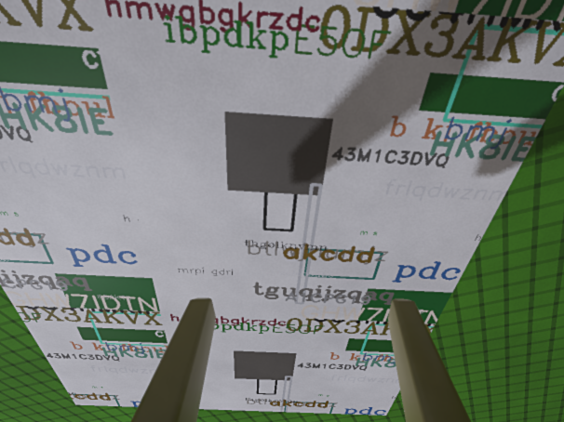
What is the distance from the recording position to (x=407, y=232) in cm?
15.8

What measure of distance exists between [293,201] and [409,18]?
0.233 feet

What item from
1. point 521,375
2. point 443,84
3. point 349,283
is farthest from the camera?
point 521,375

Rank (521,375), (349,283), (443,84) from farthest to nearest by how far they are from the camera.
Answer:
(521,375)
(349,283)
(443,84)

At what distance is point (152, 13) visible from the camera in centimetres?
10.7

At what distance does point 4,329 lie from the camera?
0.675 feet

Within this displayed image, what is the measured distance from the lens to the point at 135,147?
0.440ft

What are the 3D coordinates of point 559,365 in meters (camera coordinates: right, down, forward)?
(0.161, 0.090, 0.222)

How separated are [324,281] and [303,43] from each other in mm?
104

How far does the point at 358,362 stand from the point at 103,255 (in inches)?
5.87

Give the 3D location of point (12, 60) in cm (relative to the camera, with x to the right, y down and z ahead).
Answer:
(-7.9, -4.4, 11.6)

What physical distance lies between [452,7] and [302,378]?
20.7cm

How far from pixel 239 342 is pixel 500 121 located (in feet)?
0.53

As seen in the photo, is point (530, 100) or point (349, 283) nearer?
point (530, 100)

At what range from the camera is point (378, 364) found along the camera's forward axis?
22.4cm

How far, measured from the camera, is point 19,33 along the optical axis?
0.366 feet

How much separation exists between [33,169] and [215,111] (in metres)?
0.07

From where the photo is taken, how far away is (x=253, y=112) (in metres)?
0.12

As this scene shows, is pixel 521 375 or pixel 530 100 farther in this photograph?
pixel 521 375

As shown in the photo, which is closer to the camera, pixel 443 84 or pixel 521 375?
pixel 443 84

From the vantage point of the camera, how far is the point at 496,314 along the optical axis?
192mm

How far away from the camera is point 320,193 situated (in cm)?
14.6

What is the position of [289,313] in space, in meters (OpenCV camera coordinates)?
(0.004, 0.051, 0.193)
